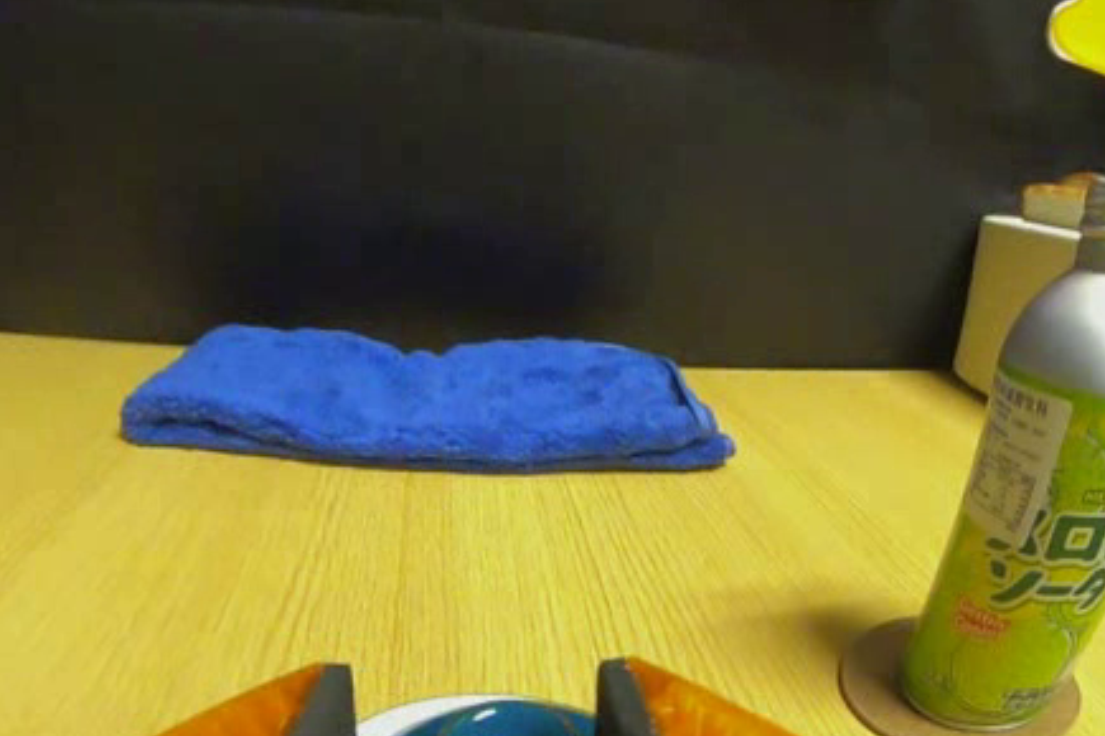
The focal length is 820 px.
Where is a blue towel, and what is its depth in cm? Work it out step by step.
Pixel: (522, 404)
Edge pixels: (139, 389), (710, 413)
Apparent size = sqrt((710 - 139)**2 + (413 - 389)**2) = 572 px
True size ~ 33.2 cm
Distance from the camera = focal length * true size / apparent size = 820 * 33.2 / 572 = 47.6 cm
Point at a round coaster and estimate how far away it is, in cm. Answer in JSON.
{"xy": [872, 663], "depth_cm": 23.9}
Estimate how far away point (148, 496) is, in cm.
36.1
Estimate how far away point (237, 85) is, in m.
0.518
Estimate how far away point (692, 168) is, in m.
0.576
